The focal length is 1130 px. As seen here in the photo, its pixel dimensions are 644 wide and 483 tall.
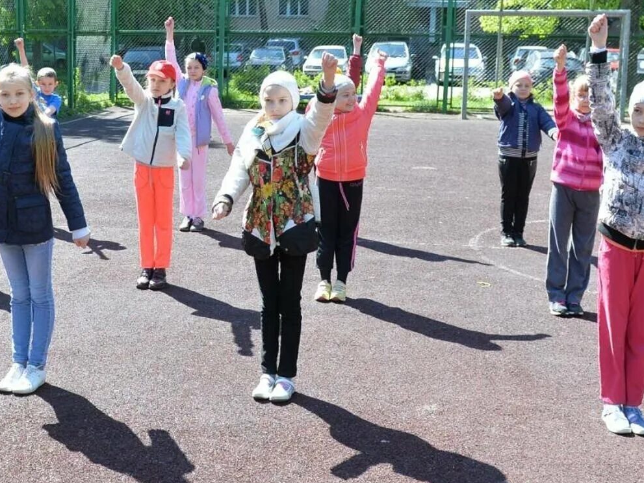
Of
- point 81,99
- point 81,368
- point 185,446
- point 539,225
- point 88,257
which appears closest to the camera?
point 185,446

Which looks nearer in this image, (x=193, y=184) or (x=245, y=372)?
(x=245, y=372)

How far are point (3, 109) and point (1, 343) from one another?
1.63 metres

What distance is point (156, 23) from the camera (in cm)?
2725

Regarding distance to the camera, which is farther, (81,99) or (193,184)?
(81,99)

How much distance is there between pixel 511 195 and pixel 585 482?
623cm

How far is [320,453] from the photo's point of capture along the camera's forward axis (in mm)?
5523

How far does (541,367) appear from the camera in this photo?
7.13 meters

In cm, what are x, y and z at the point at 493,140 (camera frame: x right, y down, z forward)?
(316, -186, 2080)

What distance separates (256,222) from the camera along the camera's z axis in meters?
6.30

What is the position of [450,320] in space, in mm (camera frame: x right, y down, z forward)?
(942, 576, 8226)

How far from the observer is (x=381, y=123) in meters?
23.1

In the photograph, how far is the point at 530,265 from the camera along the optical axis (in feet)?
33.7

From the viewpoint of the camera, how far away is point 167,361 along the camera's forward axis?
7.01 m

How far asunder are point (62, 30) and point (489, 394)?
19.2 m

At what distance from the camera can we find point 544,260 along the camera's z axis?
34.5 ft

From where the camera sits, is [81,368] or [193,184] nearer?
[81,368]

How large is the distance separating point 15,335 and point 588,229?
4502 mm

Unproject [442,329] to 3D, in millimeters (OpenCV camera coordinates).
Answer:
(852, 623, 7967)

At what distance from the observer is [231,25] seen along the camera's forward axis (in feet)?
88.6

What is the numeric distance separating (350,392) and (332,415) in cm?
44

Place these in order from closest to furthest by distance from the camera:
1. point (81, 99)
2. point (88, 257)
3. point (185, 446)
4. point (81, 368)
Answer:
1. point (185, 446)
2. point (81, 368)
3. point (88, 257)
4. point (81, 99)

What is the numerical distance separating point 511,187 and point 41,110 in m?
5.61
